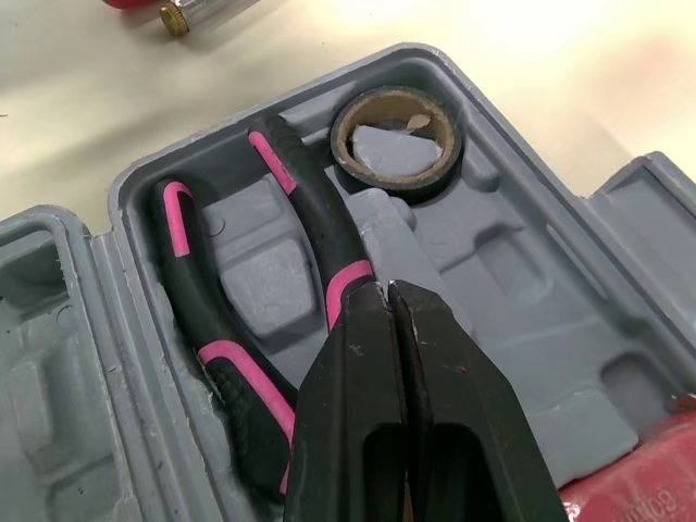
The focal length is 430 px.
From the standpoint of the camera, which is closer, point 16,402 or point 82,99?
point 16,402

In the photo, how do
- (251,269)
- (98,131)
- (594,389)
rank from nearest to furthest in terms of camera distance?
(594,389) < (251,269) < (98,131)

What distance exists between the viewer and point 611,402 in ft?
0.333

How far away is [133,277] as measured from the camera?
119mm

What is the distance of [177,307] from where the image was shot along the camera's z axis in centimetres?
11.6

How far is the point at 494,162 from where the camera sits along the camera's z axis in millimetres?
130

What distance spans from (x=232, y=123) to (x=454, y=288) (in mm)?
85

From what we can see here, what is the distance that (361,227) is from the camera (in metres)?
0.125

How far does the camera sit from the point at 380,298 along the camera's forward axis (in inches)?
3.46

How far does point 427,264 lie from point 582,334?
0.144 ft

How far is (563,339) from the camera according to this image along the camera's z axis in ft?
0.365

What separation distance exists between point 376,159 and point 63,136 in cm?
12.4

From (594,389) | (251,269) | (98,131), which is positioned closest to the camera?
(594,389)

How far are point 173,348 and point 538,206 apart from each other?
10.8cm

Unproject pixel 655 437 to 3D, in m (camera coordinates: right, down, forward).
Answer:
(0.067, 0.039, 0.094)

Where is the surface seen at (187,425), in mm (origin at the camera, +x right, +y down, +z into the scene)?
(-39, 39, 102)

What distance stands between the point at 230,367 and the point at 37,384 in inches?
2.27

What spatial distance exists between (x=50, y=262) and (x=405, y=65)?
0.129 m

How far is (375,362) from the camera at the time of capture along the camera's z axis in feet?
0.217

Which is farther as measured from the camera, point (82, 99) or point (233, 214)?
point (82, 99)

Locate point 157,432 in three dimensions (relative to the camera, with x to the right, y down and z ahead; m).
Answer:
(-0.045, 0.040, 0.099)

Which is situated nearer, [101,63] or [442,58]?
[442,58]

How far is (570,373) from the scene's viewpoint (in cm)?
10.8
